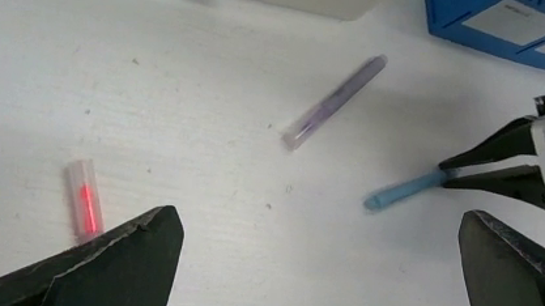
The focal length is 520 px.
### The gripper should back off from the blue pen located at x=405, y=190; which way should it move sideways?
left

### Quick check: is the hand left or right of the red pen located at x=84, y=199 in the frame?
right

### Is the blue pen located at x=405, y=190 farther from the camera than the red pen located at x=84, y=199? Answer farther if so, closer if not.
farther

